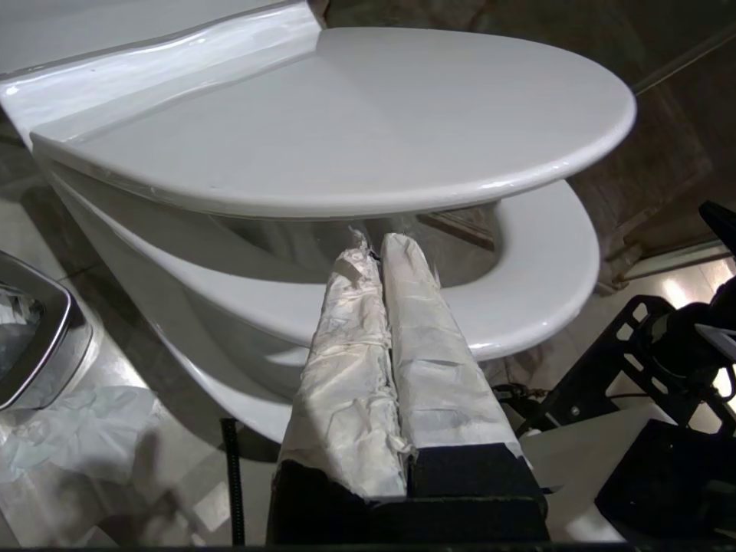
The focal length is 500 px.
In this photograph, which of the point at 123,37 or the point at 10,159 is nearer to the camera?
the point at 123,37

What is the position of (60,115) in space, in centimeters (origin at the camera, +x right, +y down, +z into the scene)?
(-33.1, -17.3, 50.7)

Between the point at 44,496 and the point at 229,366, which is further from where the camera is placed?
the point at 44,496

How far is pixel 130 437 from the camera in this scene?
0.827 metres

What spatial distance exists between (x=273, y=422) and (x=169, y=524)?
48.4 centimetres

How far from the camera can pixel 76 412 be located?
2.623 feet

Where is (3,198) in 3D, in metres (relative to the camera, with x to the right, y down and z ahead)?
(-0.673, -0.143, 0.859)

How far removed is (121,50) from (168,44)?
58 millimetres

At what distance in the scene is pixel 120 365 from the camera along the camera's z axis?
865 mm

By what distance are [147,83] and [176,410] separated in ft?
1.884

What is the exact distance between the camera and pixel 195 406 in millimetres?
892

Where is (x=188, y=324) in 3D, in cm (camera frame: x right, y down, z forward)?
(-19.2, 5.2, 51.4)

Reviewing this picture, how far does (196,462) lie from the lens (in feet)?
2.830

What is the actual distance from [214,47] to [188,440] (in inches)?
25.75

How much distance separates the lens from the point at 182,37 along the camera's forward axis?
578mm

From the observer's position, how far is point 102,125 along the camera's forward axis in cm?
47.3

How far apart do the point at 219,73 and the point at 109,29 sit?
0.124 m

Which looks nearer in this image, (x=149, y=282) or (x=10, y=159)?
(x=149, y=282)

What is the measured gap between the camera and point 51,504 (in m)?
0.759

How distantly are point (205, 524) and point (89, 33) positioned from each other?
0.774 meters

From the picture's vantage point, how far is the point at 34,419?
76.8 centimetres
